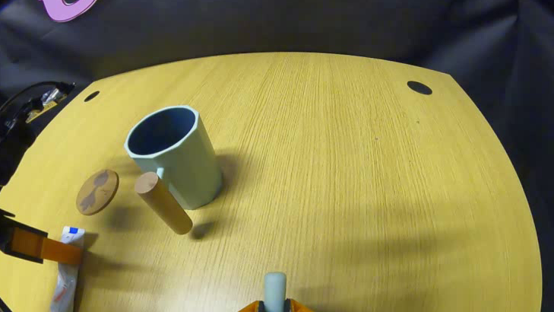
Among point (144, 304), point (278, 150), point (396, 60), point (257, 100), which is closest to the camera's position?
point (144, 304)

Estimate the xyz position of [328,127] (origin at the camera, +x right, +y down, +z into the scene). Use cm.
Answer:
(7.3, -4.8, 34.4)

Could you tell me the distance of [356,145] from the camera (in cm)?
31.5

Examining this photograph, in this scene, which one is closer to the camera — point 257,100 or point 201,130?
point 201,130

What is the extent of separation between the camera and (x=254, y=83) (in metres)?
0.457

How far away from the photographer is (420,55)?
1.750 feet

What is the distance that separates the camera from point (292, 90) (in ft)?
1.398

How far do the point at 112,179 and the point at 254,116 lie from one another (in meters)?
0.241

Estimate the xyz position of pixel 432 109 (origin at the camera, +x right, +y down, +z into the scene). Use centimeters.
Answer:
(28.5, -11.5, 38.2)

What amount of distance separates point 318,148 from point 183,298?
255 millimetres

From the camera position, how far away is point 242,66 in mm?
524

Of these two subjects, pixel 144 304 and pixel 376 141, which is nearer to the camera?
pixel 144 304

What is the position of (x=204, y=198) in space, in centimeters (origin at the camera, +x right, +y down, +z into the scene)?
(-8.0, 5.1, 25.5)

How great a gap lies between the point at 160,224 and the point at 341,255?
20.4 cm

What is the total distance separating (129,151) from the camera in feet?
0.654

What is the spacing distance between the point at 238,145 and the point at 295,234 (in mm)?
160

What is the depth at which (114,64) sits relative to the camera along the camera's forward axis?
60.5cm

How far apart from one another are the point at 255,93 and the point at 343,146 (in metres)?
0.203

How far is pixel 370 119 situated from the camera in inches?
13.96

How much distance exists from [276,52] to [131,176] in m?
0.487

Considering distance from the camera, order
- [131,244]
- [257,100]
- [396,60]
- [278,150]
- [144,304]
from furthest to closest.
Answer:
[396,60], [257,100], [278,150], [131,244], [144,304]

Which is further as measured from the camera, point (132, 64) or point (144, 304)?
point (132, 64)

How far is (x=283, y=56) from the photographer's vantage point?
551 mm
